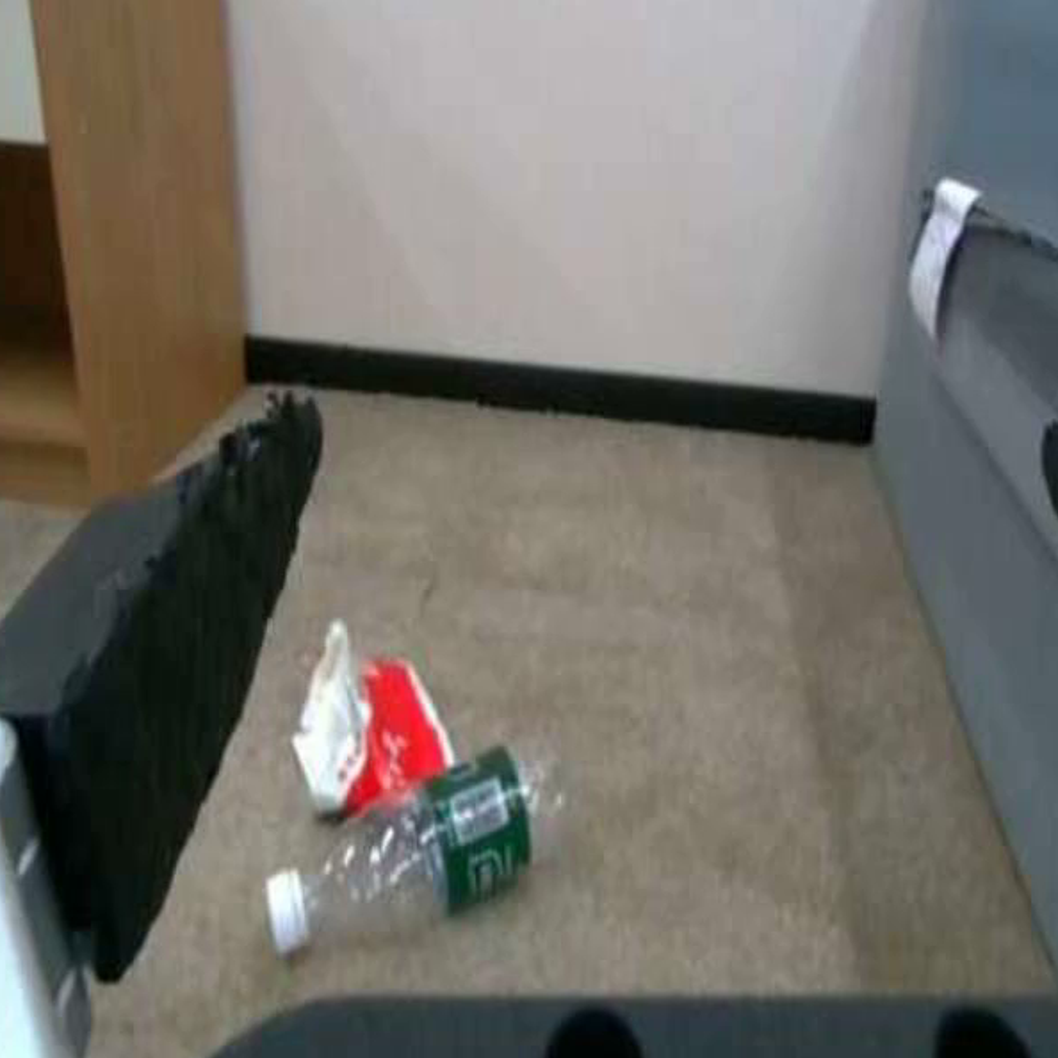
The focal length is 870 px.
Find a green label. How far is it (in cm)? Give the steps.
Pixel: (476, 800)
Edge pixels: (438, 838), (527, 819)
Apparent size = √((527 - 438)² + (838 - 819)²) = 91 px
Actual size ≈ 5.3 cm
Depth = focal length · actual size / apparent size = 870 · 5.3 / 91 = 50.7 cm
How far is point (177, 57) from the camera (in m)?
0.960
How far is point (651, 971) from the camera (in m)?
0.512
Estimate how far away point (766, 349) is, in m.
1.118
